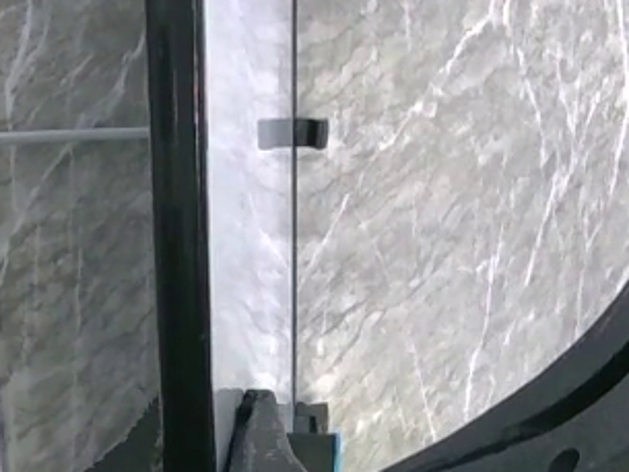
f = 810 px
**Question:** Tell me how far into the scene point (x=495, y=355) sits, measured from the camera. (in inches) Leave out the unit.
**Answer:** 22.1

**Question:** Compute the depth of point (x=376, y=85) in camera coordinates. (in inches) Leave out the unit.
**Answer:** 17.5

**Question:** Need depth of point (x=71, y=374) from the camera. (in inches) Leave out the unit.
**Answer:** 13.1

